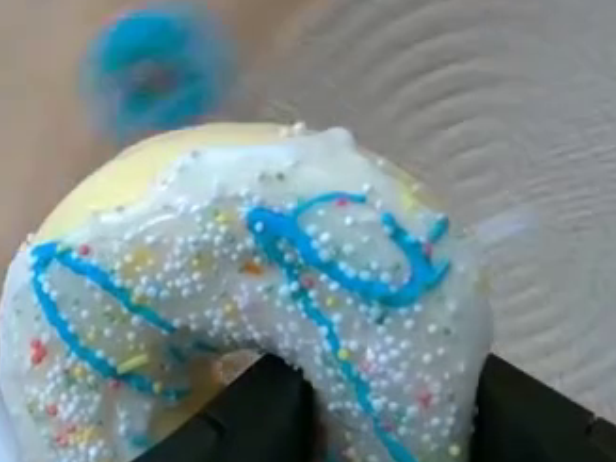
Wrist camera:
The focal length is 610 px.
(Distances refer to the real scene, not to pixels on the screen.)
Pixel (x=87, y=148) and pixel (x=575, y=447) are 0.19 m apart.
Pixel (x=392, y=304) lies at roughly 0.08 m from the camera.
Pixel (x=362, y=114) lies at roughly 0.20 m from the camera.
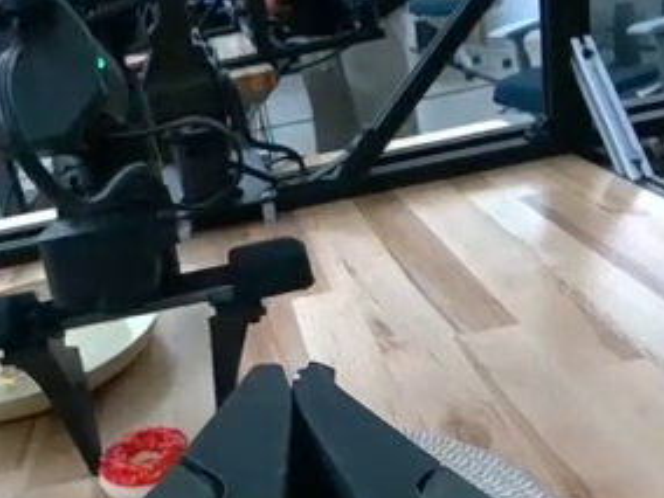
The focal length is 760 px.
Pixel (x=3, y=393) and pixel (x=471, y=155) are 0.54 m apart.
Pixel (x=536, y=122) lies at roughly 0.86 m from the camera.
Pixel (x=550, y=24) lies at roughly 0.81 m from the camera.
